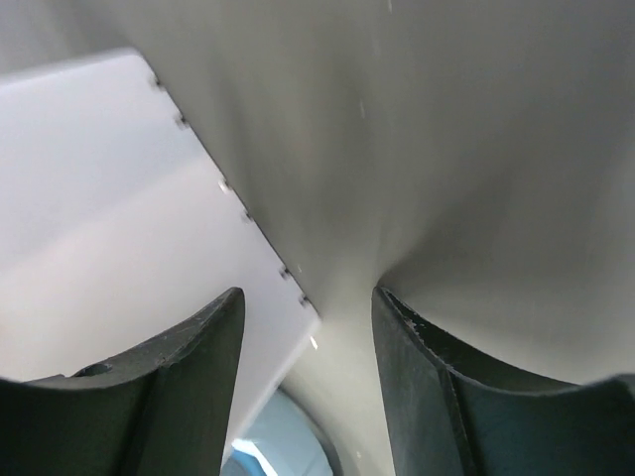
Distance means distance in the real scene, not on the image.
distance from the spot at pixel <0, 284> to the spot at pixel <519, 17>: 6 inches
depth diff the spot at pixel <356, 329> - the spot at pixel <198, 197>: 1 inch
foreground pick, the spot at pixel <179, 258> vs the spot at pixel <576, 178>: the spot at pixel <576, 178>
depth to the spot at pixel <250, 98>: 5 inches
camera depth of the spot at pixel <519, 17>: 3 inches
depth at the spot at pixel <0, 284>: 4 inches
